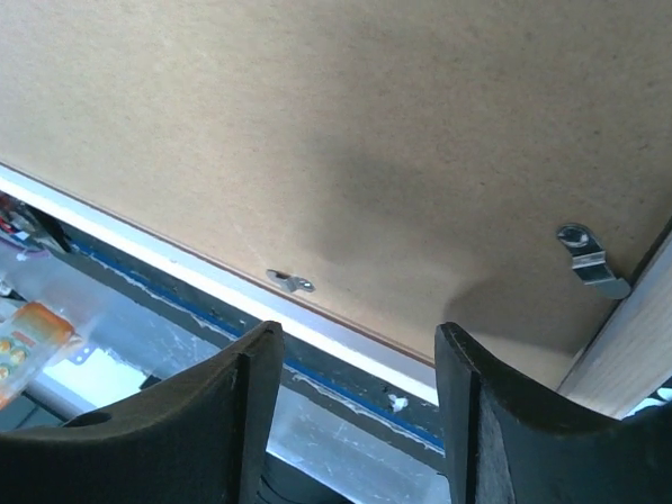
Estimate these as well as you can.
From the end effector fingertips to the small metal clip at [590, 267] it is 71 millimetres.
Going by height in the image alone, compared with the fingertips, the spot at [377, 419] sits lower.
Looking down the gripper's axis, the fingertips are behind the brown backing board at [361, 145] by 16 millimetres.
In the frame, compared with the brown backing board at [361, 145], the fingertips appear lower.
